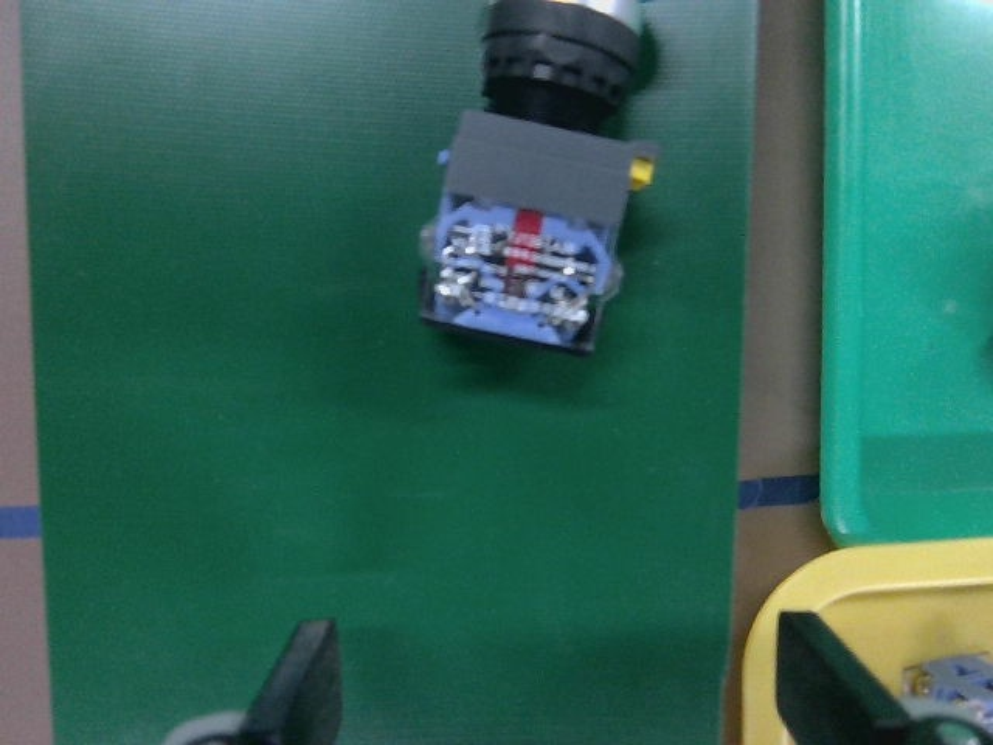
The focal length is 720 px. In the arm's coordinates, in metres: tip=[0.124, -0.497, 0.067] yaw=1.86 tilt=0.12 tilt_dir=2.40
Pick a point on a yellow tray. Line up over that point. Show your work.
Yellow tray: at (908, 604)
Spot straight below the gripper: (550, 627)
Gap right in the picture ≈ 0.135 m
Gap up in the picture ≈ -0.028 m, ignoring height (the point only appears above the landing spot because of the viewpoint)
Picture right, in the arm's axes = (cos(yaw), sin(yaw)) = (cos(1.86), sin(1.86)) = (-0.285, 0.958)
Picture up, in the arm's axes = (-sin(yaw), cos(yaw)) = (-0.958, -0.285)
Move = gap right · picture right + gap up · picture up = 0.135 · (-0.285, 0.958) + (-0.028) · (-0.958, -0.285) = (-0.012, 0.137) m
Goal = tip + move = (0.124, -0.497) + (-0.012, 0.137) = (0.112, -0.360) m
Distance to move = √((-0.012)² + 0.137²) = 0.138 m
Lined up before the move (within 0.02 m)? 0.138 ≥ 0.02, so no
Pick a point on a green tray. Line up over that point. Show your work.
Green tray: at (908, 252)
Spot straight below the gripper: (550, 627)
Gap right in the picture ≈ 0.129 m
Gap up in the picture ≈ 0.091 m
Picture right, in the arm's axes = (cos(yaw), sin(yaw)) = (cos(1.86), sin(1.86)) = (-0.285, 0.958)
Picture up, in the arm's axes = (-sin(yaw), cos(yaw)) = (-0.958, -0.285)
Move = gap right · picture right + gap up · picture up = 0.129 · (-0.285, 0.958) + 0.091 · (-0.958, -0.285) = (-0.124, 0.098) m
Goal = tip + move = (0.124, -0.497) + (-0.124, 0.098) = (0.000, -0.399) m
Distance to move = √((-0.124)² + 0.098²) = 0.158 m
Lined up before the move (within 0.02 m)? 0.158 ≥ 0.02, so no
